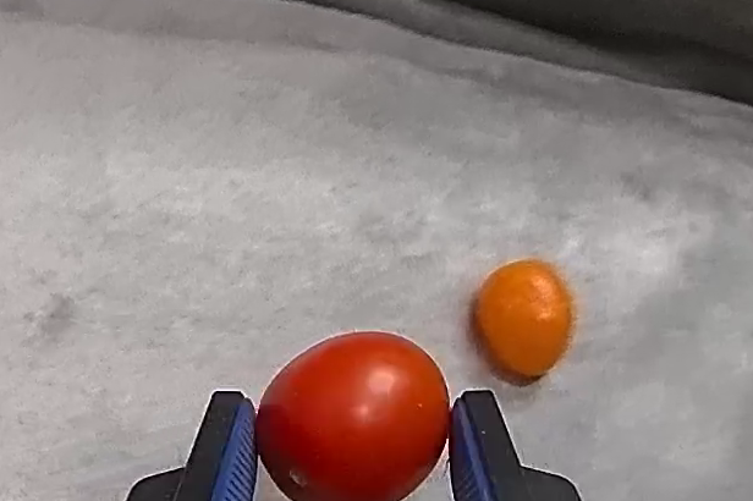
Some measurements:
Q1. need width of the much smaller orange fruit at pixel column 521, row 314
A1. To fit around the much smaller orange fruit at pixel column 521, row 314, the fingers should spread 25 mm.

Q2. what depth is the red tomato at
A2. In camera coordinates, the red tomato has a depth of 111 mm.

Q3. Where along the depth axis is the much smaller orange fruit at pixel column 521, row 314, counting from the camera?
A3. In this image, the depth of the much smaller orange fruit at pixel column 521, row 314 is roughly 175 mm.

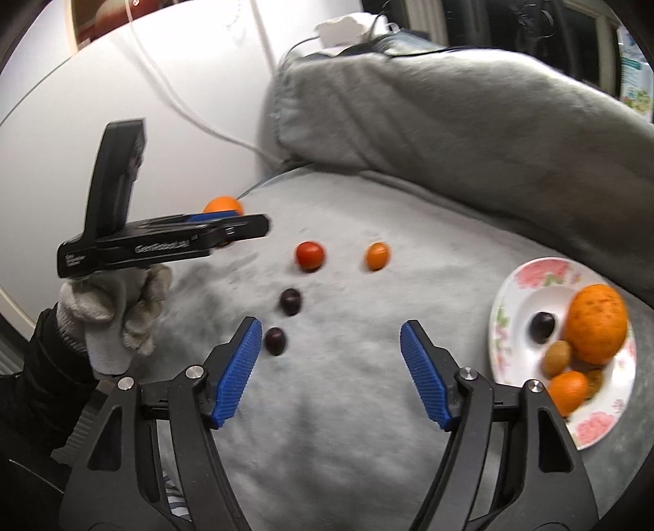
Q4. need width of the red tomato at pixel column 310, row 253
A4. To fit around the red tomato at pixel column 310, row 253, the fingers should spread 31 mm.

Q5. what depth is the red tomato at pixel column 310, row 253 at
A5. In camera coordinates, the red tomato at pixel column 310, row 253 has a depth of 264 mm.

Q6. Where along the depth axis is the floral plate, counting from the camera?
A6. In this image, the depth of the floral plate is roughly 171 mm.

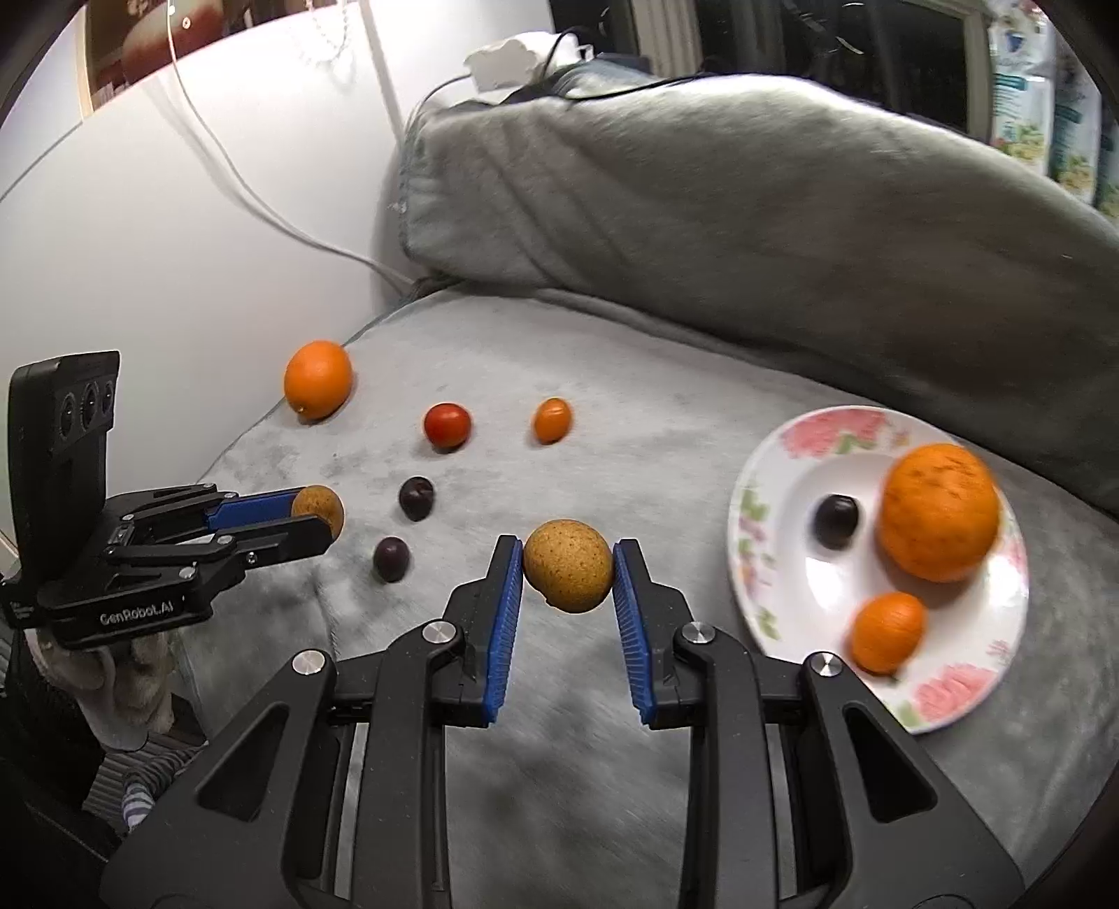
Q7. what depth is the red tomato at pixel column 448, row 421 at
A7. In camera coordinates, the red tomato at pixel column 448, row 421 has a depth of 277 mm.

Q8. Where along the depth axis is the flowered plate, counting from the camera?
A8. In this image, the depth of the flowered plate is roughly 172 mm.

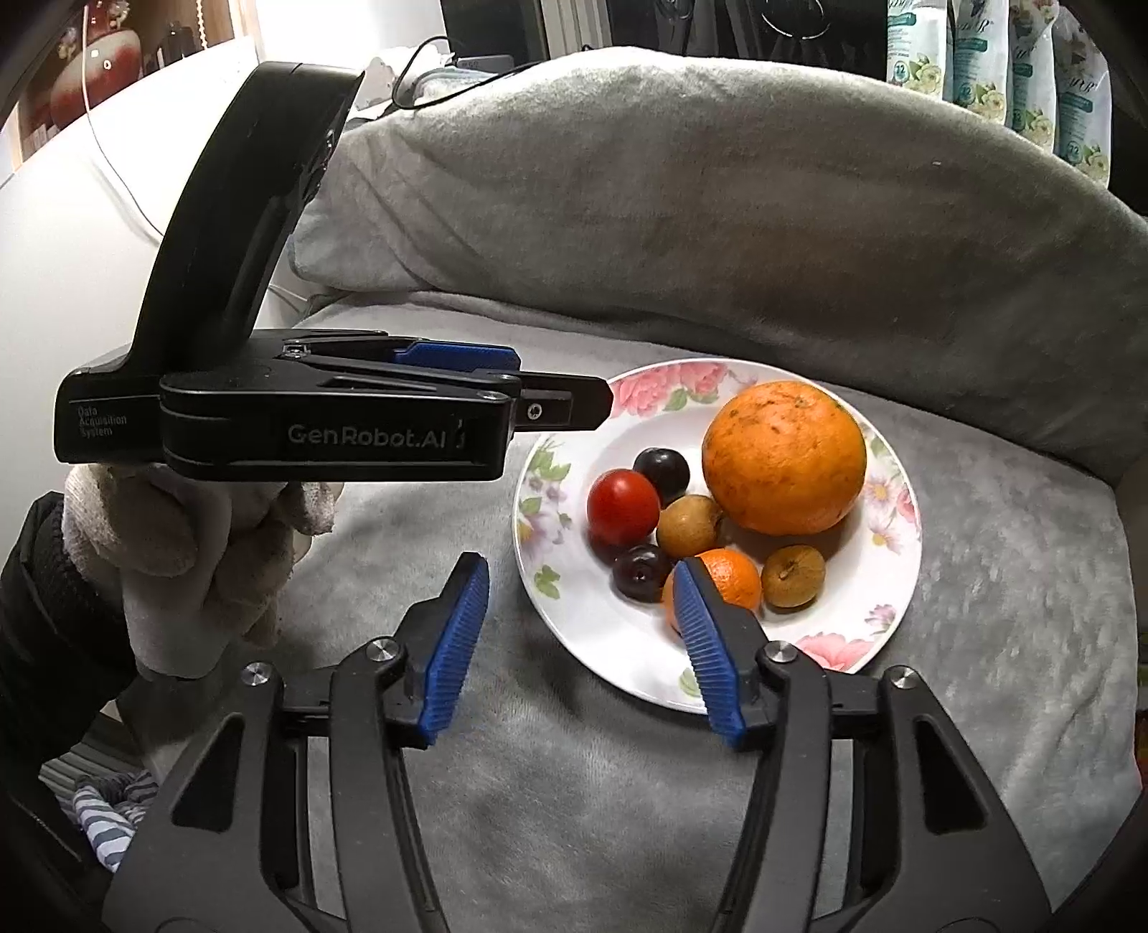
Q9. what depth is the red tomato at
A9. In camera coordinates, the red tomato has a depth of 178 mm.

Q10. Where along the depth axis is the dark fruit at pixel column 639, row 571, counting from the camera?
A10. In this image, the depth of the dark fruit at pixel column 639, row 571 is roughly 168 mm.

